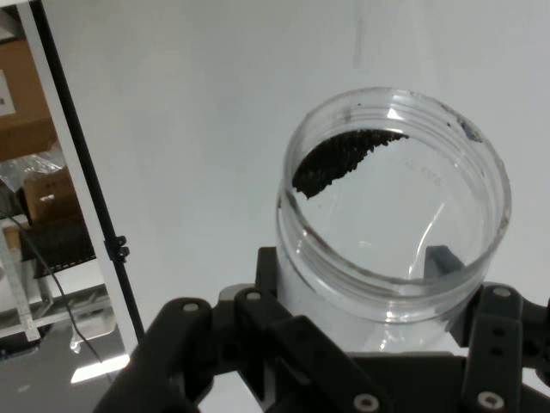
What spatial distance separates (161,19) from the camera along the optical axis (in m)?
0.995

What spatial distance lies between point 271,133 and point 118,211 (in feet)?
1.147

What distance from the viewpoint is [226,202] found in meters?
1.047

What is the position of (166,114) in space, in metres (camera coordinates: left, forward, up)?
(0.215, 1.023, 0.178)

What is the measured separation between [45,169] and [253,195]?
599 mm

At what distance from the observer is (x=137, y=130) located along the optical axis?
102.9cm

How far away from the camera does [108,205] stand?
3.459ft

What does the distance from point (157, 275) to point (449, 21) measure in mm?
752

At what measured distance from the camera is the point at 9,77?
1.121 meters

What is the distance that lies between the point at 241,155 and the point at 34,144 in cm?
48.5

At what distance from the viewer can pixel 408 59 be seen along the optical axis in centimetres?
97.9

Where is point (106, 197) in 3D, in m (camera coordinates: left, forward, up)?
(0.342, 1.054, 0.017)

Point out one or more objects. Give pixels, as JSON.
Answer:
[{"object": "jar", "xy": [392, 215]}]

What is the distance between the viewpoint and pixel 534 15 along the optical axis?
94.8 centimetres

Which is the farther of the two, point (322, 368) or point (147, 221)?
point (147, 221)

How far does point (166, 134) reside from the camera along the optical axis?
3.376 feet

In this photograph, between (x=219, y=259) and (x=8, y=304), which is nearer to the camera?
(x=219, y=259)

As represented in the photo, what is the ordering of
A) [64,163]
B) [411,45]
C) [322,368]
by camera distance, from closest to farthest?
[322,368] → [411,45] → [64,163]
